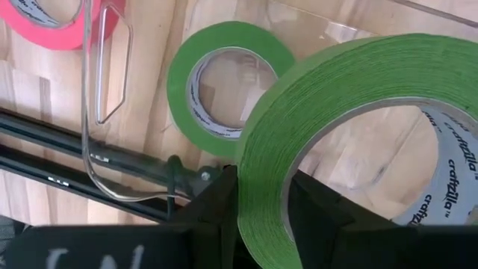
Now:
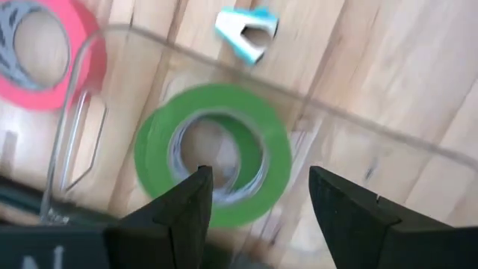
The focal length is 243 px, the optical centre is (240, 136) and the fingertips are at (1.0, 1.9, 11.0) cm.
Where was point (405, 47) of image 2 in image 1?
out of view
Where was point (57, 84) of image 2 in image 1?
[75, 18]
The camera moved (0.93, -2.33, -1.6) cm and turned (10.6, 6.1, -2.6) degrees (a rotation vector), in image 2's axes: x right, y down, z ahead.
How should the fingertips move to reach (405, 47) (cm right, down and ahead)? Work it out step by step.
Match in image 1: out of view, so can't triangulate
Estimated depth ≈ 22.0 cm
Right of the camera ≈ 15.2 cm
Down from the camera ≈ -8.2 cm
From the fingertips = (right, down, depth) - fingertips = (15.2, -8.2, 22.0) - (1.0, 1.9, 11.0) = (14.2, -10.1, 11.0) cm
Is that point where the fingertips would close? no
